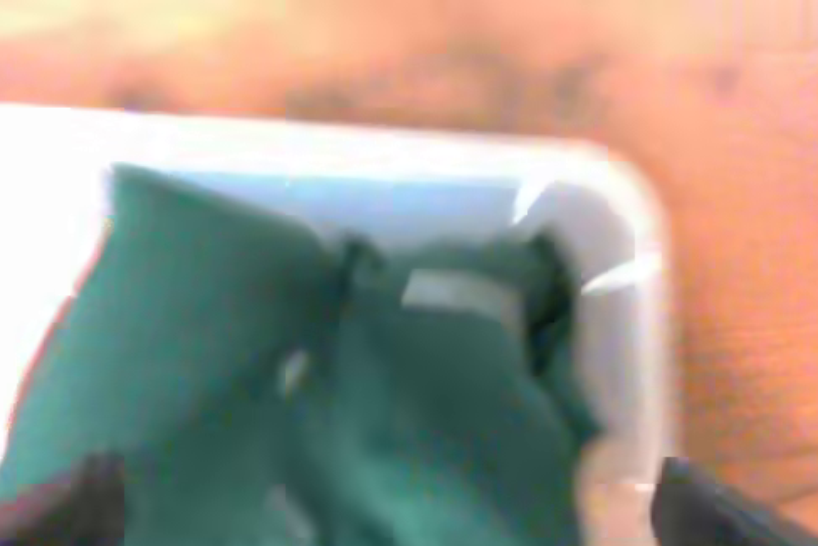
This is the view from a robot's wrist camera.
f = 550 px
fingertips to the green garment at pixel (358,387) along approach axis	59 mm
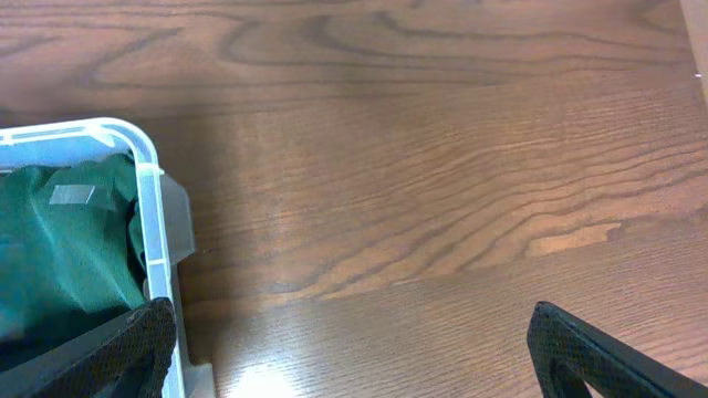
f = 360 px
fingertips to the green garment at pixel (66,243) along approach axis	105 mm
